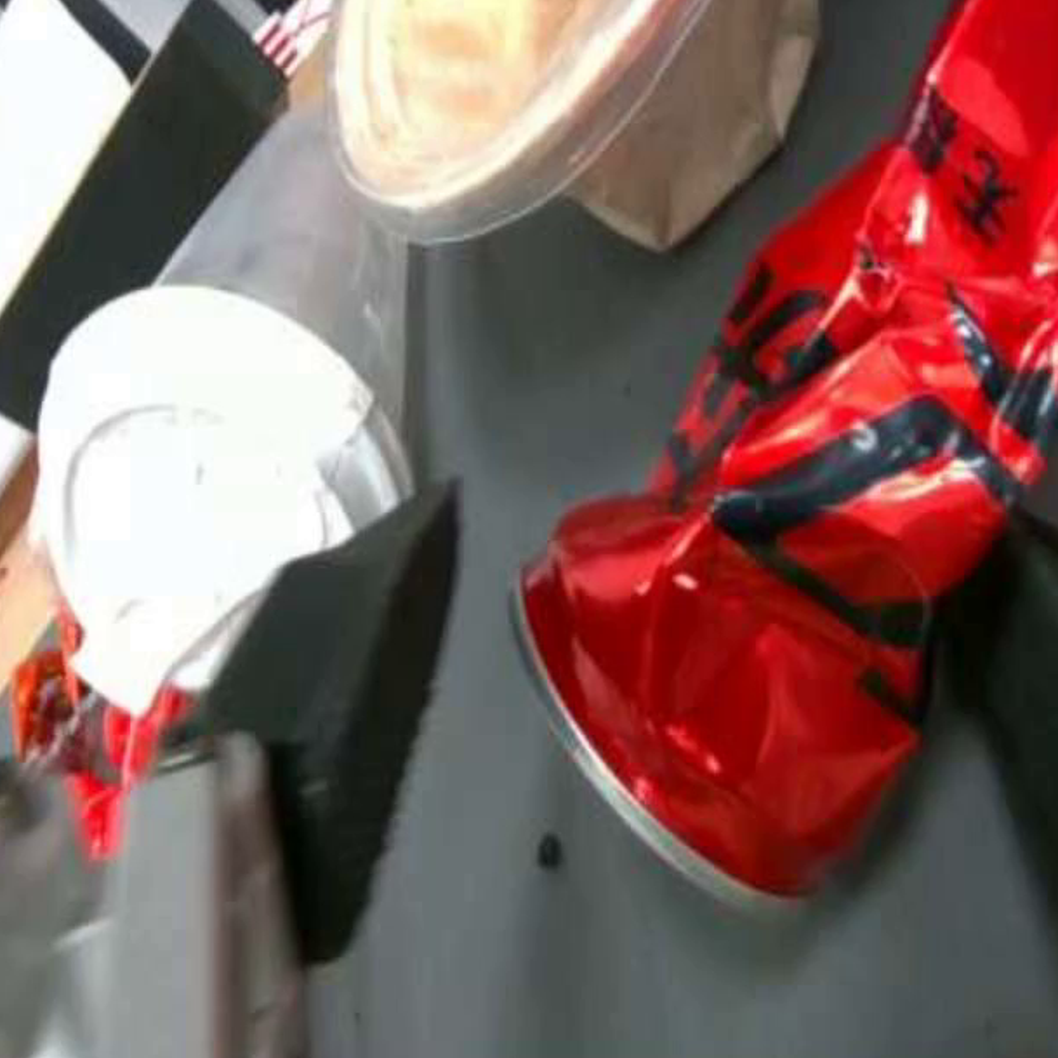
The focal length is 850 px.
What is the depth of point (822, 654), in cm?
9.7
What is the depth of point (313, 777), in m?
0.07
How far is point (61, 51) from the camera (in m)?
0.51
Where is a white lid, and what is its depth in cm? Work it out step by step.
Position in the image: (198, 417)
Endpoints: (59, 584), (316, 338)
Apparent size = sqrt((316 - 59)**2 + (584 - 338)**2) = 356 px
True size ~ 8.0 cm
Distance = focal length * true size / apparent size = 850 * 8.0 / 356 = 19.1 cm
